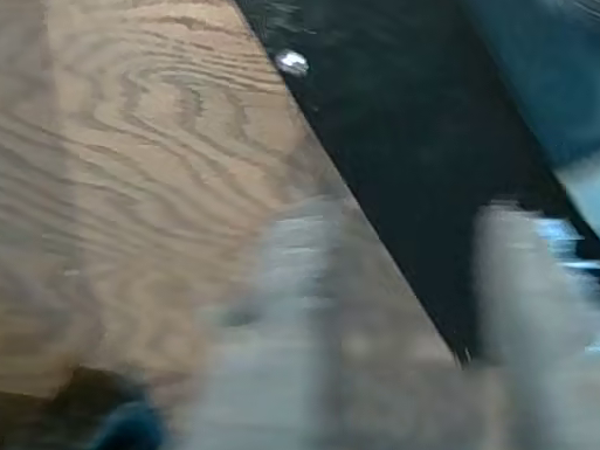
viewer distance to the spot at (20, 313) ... 56.0cm
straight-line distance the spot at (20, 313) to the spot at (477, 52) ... 43.4cm
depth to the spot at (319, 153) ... 43.1cm
